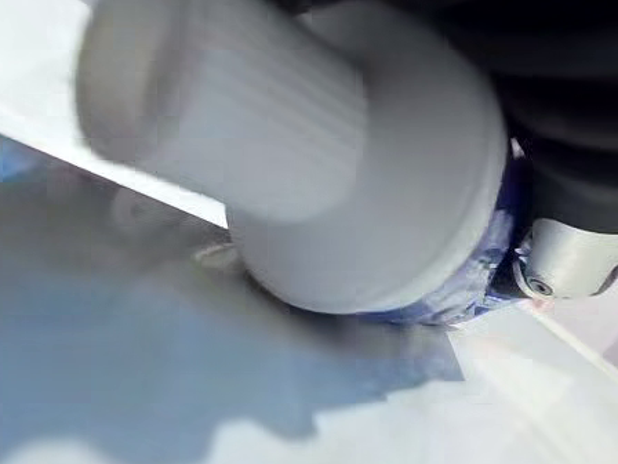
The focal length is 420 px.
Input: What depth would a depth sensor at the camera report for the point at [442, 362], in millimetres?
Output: Depth: 114 mm.
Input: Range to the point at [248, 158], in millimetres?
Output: Roughly 58 mm from the viewpoint.
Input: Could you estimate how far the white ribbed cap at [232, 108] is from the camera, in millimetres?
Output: Roughly 53 mm from the viewpoint.
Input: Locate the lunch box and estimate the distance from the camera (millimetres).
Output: I can't find the lunch box in this picture.
